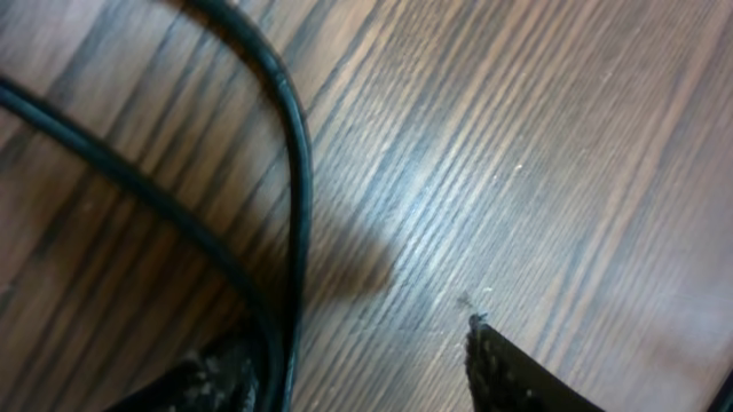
What's the depth to the spot at pixel (210,350) (centimeters)? Answer: 7.2 centimeters
how far past the spot at pixel (57,266) is the spot at pixel (679,50), depth-wise
Measure in centimeters. Answer: 6.2 centimeters
Depth of the spot at pixel (428,395) from the viewer (centimeters)? Answer: 13.0 centimeters
What is the true 3D distance from the spot at pixel (428,395) to the spot at pixel (679,50) (centimeters)? Answer: 15.6 centimeters
Is the spot at pixel (60,213) more distant from the camera than 10 centimeters? Answer: no
Say the depth of the spot at pixel (269,102). Measure in centimeters. Answer: 8.3 centimeters
the depth at the spot at pixel (39,26) (centimeters)? Answer: 6.4 centimeters
Estimate the distance that separates the spot at pixel (60,213) and the spot at pixel (39,26). Measure in centimeters. Answer: 3.4 centimeters
